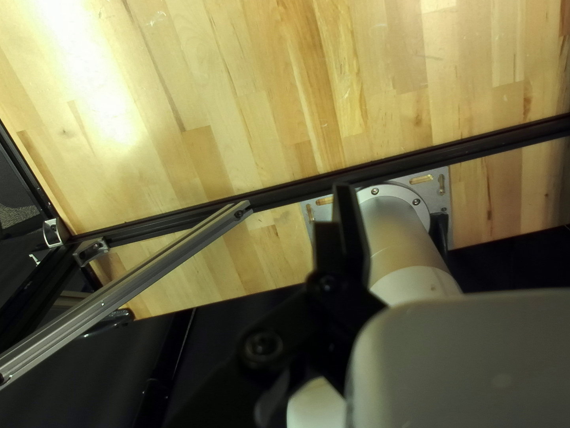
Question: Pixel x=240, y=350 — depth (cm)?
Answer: Its depth is about 9.2 cm.

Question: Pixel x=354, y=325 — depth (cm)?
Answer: Its depth is about 9.0 cm.

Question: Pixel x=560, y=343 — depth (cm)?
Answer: Its depth is about 6.7 cm.

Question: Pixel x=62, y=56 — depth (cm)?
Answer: Its depth is about 43.9 cm.

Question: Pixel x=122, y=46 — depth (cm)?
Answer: Its depth is about 43.5 cm.

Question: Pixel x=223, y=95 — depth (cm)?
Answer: Its depth is about 45.9 cm.

